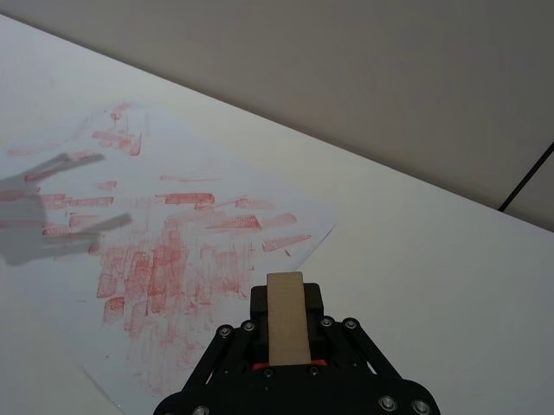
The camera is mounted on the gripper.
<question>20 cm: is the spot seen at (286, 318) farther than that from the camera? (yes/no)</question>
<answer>no</answer>
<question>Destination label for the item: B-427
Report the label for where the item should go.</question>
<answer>The item should go to B-427.</answer>
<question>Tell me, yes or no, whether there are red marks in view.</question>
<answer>Yes, there are.</answer>
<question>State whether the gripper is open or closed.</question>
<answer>Closed on an object</answer>
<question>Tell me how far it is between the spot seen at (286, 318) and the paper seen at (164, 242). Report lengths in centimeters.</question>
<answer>15.4</answer>
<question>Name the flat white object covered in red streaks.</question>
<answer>It is a sheet of paper.</answer>
